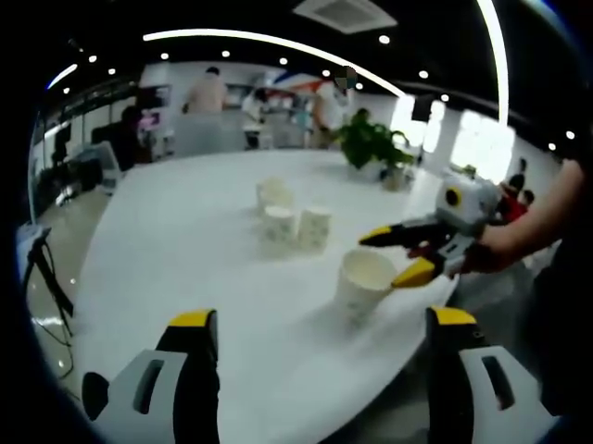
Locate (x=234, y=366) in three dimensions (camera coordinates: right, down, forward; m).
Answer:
(-0.095, 0.160, 0.171)

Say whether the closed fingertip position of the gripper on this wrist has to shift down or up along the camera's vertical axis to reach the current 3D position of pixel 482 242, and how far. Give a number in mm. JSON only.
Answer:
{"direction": "up", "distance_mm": 30}

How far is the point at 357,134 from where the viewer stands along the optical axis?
0.77 metres

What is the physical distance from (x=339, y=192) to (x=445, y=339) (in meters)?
0.65

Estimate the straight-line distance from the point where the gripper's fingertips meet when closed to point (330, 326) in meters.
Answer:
0.15

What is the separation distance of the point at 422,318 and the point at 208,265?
37.0 cm

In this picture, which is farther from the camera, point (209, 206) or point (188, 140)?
point (188, 140)

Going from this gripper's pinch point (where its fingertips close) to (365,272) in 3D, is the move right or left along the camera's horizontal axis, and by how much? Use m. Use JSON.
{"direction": "right", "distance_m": 0.065}

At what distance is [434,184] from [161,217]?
5.095 ft

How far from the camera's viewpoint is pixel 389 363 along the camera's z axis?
0.20m

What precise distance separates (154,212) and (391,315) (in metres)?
0.59

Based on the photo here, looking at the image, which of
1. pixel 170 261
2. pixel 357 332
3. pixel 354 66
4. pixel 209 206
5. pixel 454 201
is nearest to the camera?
pixel 454 201

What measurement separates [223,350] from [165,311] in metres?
0.11

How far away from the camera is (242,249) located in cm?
35.1

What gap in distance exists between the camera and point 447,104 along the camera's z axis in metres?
3.70

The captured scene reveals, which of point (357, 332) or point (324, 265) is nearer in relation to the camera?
point (357, 332)

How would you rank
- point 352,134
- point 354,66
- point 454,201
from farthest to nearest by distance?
point 354,66, point 352,134, point 454,201

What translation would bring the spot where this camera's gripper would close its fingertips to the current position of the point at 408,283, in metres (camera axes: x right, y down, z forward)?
(0.096, 0.007, 0.059)

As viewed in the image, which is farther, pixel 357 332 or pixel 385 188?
pixel 385 188

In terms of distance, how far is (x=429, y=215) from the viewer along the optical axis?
10.71 inches

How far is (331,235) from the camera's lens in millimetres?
443

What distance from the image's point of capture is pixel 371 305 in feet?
0.70

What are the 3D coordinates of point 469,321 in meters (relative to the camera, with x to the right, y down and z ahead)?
(0.075, 0.046, 0.067)

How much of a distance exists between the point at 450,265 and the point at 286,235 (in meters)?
0.25

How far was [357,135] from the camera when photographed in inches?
30.29

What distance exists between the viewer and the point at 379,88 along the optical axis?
4.99 metres

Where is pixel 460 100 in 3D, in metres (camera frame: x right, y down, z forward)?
(3.796, -3.372, 3.340)
